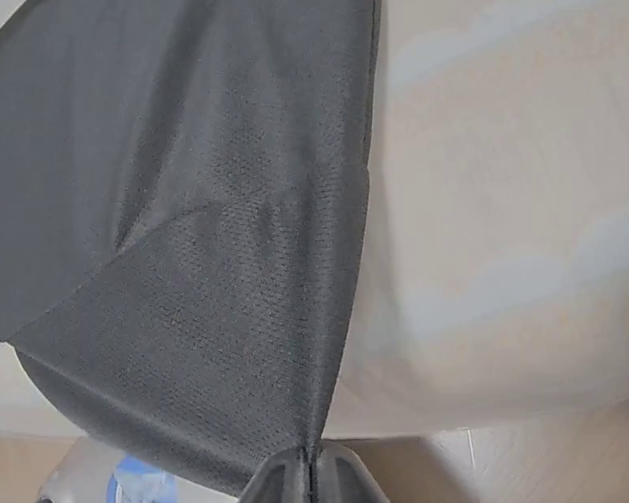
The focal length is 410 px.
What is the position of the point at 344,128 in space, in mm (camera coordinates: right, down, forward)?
(9, -37, 123)

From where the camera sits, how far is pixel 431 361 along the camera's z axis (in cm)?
11.4

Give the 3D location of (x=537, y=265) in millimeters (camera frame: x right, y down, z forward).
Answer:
(57, 4, 100)

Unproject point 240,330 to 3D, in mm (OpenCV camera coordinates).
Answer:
(-22, 24, 121)

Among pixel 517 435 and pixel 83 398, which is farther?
pixel 517 435

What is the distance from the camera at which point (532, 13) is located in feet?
0.36

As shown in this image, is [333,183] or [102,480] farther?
[102,480]

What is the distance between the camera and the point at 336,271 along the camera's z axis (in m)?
0.11

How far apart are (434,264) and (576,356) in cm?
5.3

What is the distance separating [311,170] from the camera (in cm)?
12.4

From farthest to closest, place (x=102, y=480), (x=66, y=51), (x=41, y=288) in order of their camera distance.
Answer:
(x=102, y=480), (x=66, y=51), (x=41, y=288)

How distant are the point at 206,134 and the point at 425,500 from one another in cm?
49.2

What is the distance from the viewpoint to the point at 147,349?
0.448 feet

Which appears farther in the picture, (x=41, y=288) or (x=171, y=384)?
(x=41, y=288)

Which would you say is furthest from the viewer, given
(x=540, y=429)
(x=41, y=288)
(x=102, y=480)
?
(x=540, y=429)

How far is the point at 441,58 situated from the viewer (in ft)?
0.40

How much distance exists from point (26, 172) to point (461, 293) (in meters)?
0.26

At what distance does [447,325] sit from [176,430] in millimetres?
91

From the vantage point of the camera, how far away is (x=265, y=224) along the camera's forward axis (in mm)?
127

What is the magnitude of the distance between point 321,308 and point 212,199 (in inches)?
2.32

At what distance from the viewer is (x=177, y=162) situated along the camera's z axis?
0.527 ft

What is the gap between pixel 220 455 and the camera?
0.394 ft

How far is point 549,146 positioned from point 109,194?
6.83 inches
